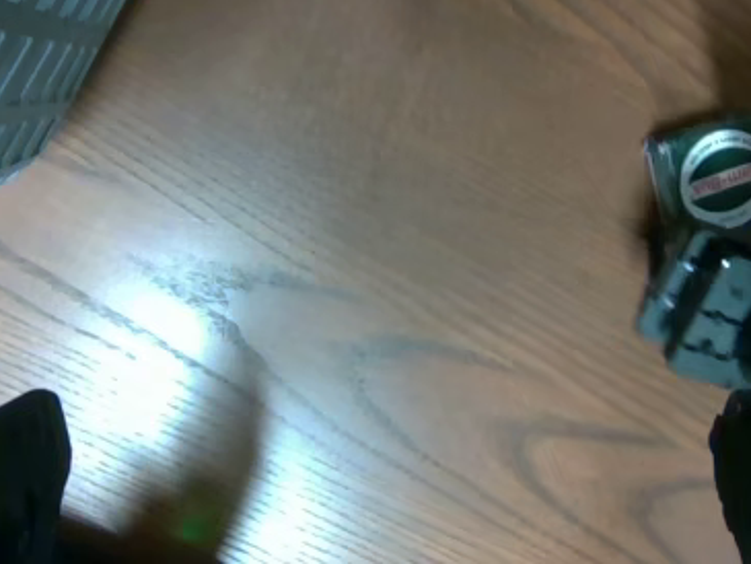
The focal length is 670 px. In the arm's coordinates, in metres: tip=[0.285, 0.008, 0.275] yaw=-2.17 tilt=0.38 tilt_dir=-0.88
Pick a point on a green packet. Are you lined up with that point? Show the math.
Green packet: pixel (712, 161)
Spot straight below the gripper: (327, 208)
Offset right in the picture: about 0.202 m
Offset up in the picture: about 0.030 m
Picture right, in the arm's axes = (cos(yaw), sin(yaw)) = (cos(-2.17), sin(-2.17)) = (-0.564, -0.826)
Picture up, in the arm's axes = (-sin(yaw), cos(yaw)) = (0.826, -0.564)
Move = offset right * picture right + offset up * picture up = 0.202 * (-0.564, -0.826) + 0.030 * (0.826, -0.564) = (-0.089, -0.184) m
New position = tip + move = (0.285, 0.008) + (-0.089, -0.184) = (0.196, -0.176) m
Distance to move = sqrt((-0.089)^2 + (-0.184)^2) = 0.204 m
Lined up (within 0.02 m)? 0.204 >= 0.02, so no
